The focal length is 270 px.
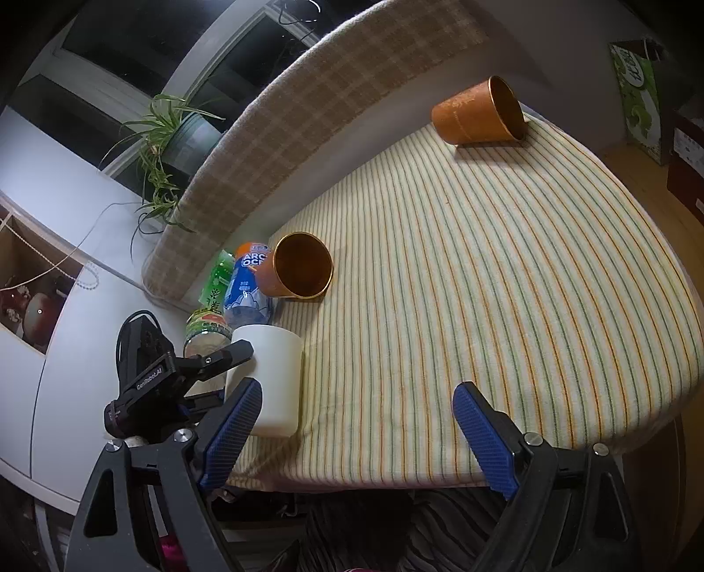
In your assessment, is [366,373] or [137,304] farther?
[137,304]

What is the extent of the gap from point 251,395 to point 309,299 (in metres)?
0.223

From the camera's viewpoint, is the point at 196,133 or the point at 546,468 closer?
the point at 546,468

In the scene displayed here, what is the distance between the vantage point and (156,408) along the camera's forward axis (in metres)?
0.182

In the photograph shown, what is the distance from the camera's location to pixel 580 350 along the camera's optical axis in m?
0.116

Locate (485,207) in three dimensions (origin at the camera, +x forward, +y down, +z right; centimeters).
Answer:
(20.5, -8.6, 11.4)

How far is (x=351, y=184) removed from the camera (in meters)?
0.384

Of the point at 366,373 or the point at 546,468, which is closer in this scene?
the point at 546,468

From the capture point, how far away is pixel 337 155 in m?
0.396

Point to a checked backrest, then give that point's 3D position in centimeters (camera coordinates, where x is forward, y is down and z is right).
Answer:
(308, 119), at (33.7, -28.3, -7.0)

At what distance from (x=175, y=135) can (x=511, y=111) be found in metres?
0.616

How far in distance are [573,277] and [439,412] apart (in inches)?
5.05

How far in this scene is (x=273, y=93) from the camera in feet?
0.963

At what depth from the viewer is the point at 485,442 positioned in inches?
2.96

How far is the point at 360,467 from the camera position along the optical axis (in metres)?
0.180

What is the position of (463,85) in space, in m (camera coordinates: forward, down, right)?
(0.286, -0.336, 0.166)

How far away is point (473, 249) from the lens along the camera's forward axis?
0.197 m

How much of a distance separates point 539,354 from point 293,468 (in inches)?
8.97

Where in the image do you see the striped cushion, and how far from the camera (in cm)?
[484,308], 17.3 cm
